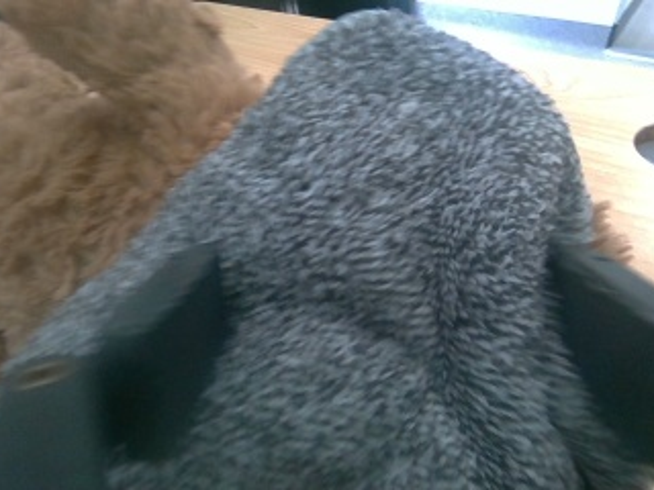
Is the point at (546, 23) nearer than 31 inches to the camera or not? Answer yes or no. No
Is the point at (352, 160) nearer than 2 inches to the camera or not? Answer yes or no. No
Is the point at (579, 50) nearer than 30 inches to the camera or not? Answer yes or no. No
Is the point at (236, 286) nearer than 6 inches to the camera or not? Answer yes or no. Yes
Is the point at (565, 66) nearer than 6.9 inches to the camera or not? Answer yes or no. No
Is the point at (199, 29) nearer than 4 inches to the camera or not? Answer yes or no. No
